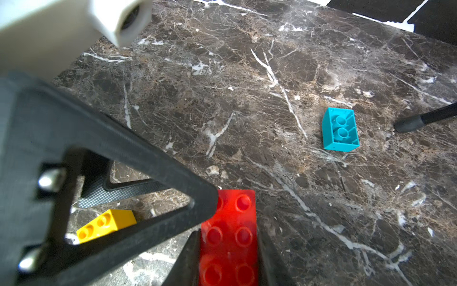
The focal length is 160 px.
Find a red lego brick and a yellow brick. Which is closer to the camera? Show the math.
Red lego brick: pixel (229, 267), depth: about 7.9 cm
Yellow brick: pixel (115, 219), depth: about 14.9 cm
Compare the depths: 7.9 < 14.9
Answer: red lego brick
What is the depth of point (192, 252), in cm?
7.5
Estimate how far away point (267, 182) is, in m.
0.20
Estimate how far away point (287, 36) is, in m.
0.29
